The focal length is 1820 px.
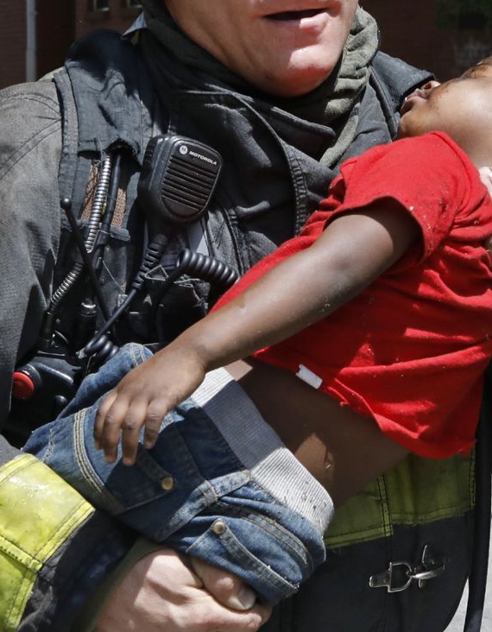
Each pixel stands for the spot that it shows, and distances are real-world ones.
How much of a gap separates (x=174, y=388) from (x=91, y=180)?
13.6 inches

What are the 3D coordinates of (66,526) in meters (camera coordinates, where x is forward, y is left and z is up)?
(1.90, 0.19, -0.22)

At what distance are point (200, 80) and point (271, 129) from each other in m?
0.11

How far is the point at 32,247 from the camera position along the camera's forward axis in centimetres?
204

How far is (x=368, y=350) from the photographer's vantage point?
200cm

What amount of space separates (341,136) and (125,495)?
0.61 metres

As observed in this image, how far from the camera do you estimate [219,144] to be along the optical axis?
2155mm

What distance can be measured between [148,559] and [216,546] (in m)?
0.08

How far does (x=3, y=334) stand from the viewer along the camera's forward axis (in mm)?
1991

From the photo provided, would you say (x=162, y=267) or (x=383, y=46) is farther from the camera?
(x=383, y=46)

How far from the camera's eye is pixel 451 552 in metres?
2.21

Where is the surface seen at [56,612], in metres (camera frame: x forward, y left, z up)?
(1.88, 0.20, -0.31)

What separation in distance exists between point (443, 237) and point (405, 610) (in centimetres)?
45

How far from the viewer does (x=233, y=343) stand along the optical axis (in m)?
1.88

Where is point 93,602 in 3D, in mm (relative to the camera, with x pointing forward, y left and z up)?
(1914, 161, -302)

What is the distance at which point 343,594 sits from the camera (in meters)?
2.09

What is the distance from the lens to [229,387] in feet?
6.42

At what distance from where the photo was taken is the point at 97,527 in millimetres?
1913

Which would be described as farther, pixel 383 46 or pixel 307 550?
pixel 383 46

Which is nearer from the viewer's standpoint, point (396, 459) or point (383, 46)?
point (396, 459)

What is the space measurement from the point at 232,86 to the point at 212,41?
6 centimetres
